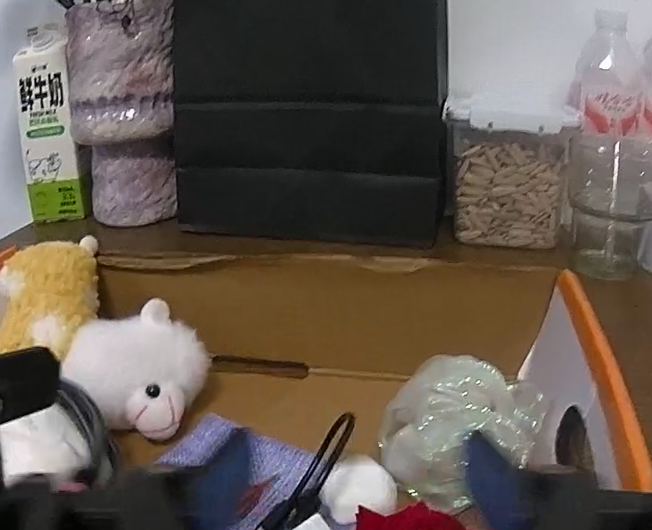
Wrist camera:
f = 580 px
Of point column 518, row 64 and point column 90, row 304, the one sitting further away is point column 518, row 64.
In camera coordinates, point column 290, row 308 has a depth of 31.4cm.
Point column 289, row 187 lies at roughly 53.0cm from the camera.
Point column 31, row 402 appears at a camera distance of 14.8cm.
